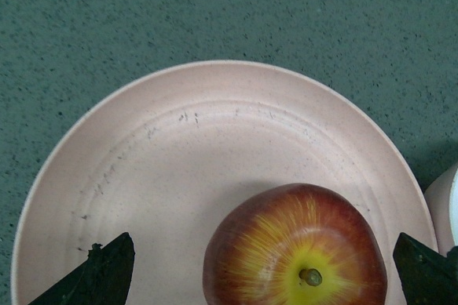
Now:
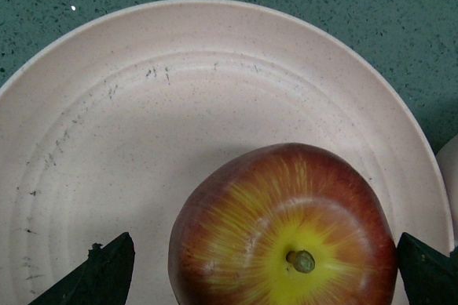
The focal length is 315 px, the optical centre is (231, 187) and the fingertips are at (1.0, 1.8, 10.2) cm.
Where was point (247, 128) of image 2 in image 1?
[262, 165]
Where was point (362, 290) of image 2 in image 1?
[358, 301]
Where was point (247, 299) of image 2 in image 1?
out of view
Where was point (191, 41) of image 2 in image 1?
[217, 92]
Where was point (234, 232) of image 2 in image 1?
[261, 253]
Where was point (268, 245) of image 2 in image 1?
[286, 264]
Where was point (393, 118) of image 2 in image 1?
[386, 159]
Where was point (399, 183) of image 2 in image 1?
[393, 214]
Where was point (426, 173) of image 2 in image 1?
[415, 207]
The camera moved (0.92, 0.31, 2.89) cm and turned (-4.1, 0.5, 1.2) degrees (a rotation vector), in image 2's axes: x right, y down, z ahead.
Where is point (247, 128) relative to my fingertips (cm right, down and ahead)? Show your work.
Match in image 1: (262, 165)
Lens distortion: small
Without the rotation = (262, 165) rotated by (4.1, -0.5, -1.2) degrees = (259, 142)
Shift in y = 142 - 128 = 14 px
Pixels from centre = 142 - 187 = -45 px
Depth = (focal length · move down - pixels from centre · move ahead) / shift = (315 · 0.31 - (-45) · 2.89) / 14 = (97.65 - (-130.05)) / 14 = 227.7 / 14 = 16.3 cm
Right of the camera = (x - centre x) · depth / focal length = (247 - 231) · 16.3 / 315 = 0.8 cm
Down from the camera = (y - centre y) · depth / focal length = (128 - 187) · 16.3 / 315 = -3.1 cm
From the fingertips = (right, down, depth) - fingertips = (0.8, -3.1, 16.3) - (1.0, 1.8, 10.2) = (-0.2, -4.9, 6.1) cm
Between the fingers? no
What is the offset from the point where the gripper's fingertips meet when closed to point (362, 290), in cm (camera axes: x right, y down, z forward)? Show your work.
Match in image 1: (358, 301)
Lens distortion: small
Without the rotation = (358, 301) rotated by (4.1, -0.5, -1.2) degrees = (354, 273)
Shift in y = 273 - 290 = -17 px
Pixels from centre = 273 - 187 = 86 px
Depth = (focal length · move down - pixels from centre · move ahead) / shift = (315 · 0.31 - 86 · 2.89) / (-17) = (97.65 - 248.54) / (-17) = -150.89 / (-17) = 8.9 cm
Right of the camera = (x - centre x) · depth / focal length = (362 - 231) · 8.9 / 315 = 3.7 cm
Down from the camera = (y - centre y) · depth / focal length = (290 - 187) · 8.9 / 315 = 2.9 cm
From the fingertips = (right, down, depth) - fingertips = (3.7, 2.9, 8.9) - (1.0, 1.8, 10.2) = (2.7, 1.1, -1.3) cm
Between the fingers? maybe
